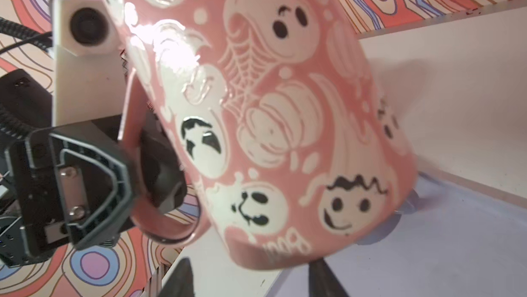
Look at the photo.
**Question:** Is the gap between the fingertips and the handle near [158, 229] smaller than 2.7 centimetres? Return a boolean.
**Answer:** False

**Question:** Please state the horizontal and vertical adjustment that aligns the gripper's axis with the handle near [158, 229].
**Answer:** 4.2 centimetres to the left / 2.6 centimetres down

